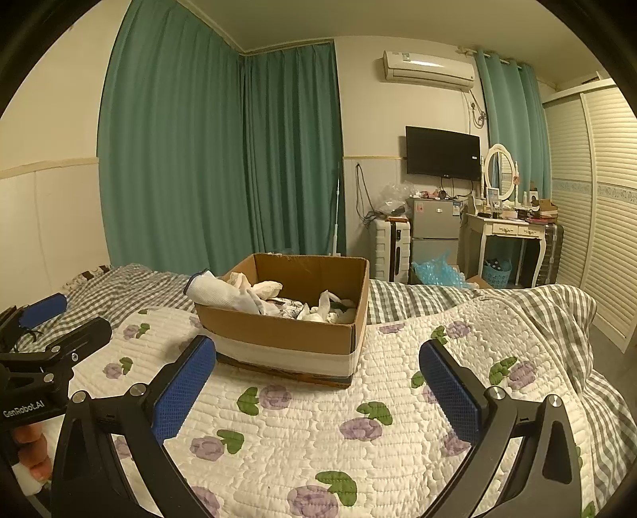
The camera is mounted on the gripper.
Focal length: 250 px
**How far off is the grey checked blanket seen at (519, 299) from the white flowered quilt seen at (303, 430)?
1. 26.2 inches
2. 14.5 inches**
2

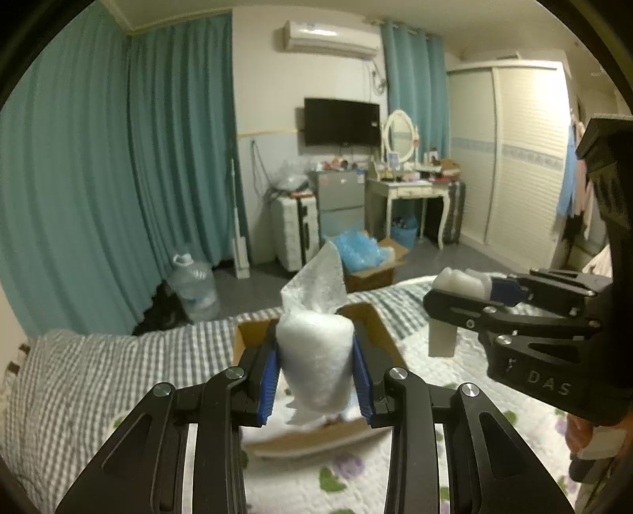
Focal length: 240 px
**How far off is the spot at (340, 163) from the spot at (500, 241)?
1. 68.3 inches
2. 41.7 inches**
1

